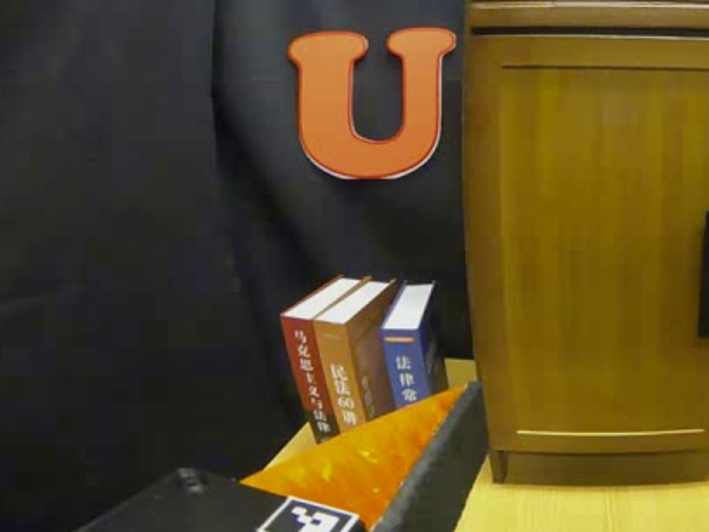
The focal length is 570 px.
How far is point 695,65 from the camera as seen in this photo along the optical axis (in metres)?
0.383

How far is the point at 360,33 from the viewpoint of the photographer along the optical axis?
3.115ft

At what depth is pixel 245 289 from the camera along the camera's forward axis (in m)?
1.170

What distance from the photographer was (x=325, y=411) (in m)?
0.678

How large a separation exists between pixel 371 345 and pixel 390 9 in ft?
2.175

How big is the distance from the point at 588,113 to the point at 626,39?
0.281ft

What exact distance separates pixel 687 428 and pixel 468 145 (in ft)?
1.384

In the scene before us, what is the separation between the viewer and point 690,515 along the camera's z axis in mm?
499

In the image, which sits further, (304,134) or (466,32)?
(304,134)

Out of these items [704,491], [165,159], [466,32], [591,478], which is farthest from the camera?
[165,159]

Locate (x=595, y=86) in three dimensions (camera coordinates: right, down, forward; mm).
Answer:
(206, -180, 430)

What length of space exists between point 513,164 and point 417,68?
1.742ft

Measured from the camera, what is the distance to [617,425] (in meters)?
0.552

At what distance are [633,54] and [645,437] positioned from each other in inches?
18.46

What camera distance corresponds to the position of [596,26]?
16.21 inches

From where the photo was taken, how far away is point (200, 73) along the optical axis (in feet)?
3.263

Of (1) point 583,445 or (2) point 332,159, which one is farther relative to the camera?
(2) point 332,159

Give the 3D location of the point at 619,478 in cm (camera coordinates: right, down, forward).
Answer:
(28.9, 32.0, 60.7)

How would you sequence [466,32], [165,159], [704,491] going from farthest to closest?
1. [165,159]
2. [704,491]
3. [466,32]

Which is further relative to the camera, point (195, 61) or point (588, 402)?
point (195, 61)

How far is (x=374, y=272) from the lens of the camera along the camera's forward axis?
109.0 centimetres

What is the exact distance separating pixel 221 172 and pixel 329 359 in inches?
23.54

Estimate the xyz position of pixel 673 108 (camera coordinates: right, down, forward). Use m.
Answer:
(0.274, -0.155, 0.407)
